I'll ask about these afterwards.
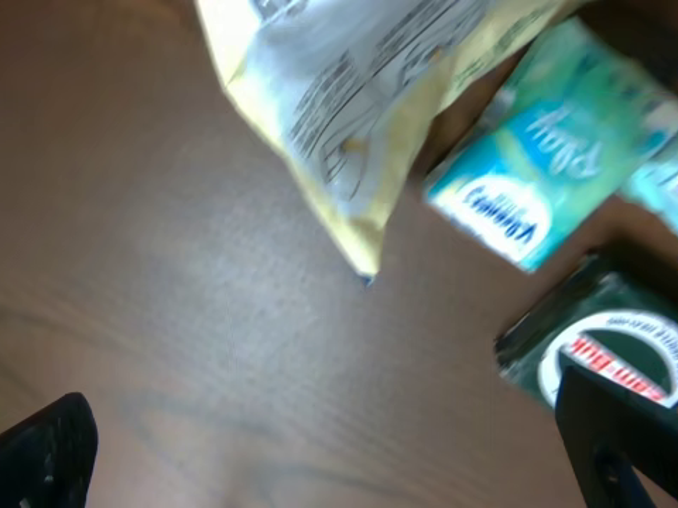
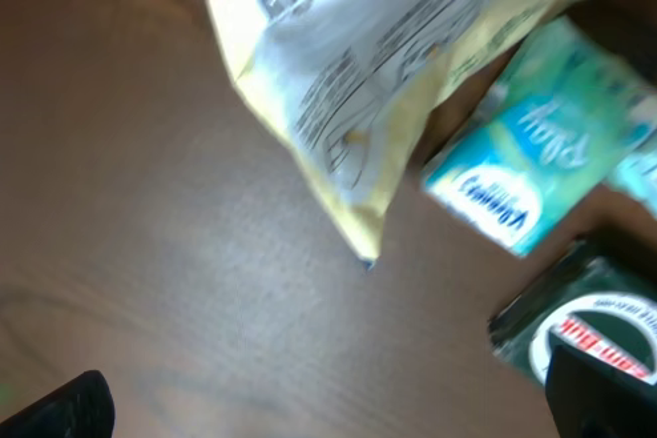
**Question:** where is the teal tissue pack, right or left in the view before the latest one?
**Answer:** right

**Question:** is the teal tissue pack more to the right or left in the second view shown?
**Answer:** right

